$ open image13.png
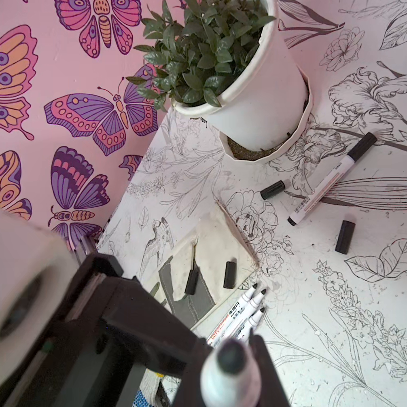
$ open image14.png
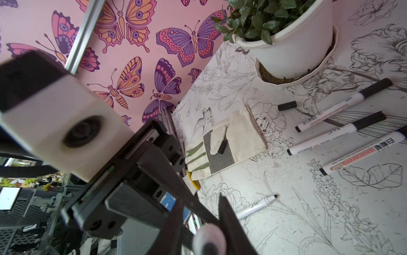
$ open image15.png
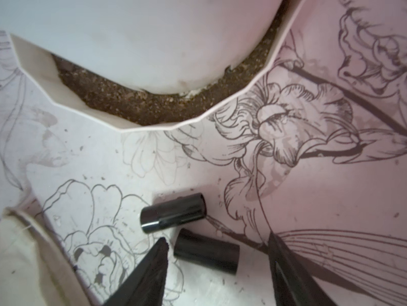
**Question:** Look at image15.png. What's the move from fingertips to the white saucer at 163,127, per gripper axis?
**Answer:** To get to the white saucer at 163,127: 1.1 in left, 2.2 in up and 1.0 in forward.

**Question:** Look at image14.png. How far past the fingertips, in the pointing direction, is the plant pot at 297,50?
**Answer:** The plant pot at 297,50 is 8.8 in ahead.

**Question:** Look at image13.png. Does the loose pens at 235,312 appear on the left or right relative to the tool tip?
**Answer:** Right.

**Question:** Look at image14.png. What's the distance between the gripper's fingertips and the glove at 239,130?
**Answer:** roughly 12.0 in

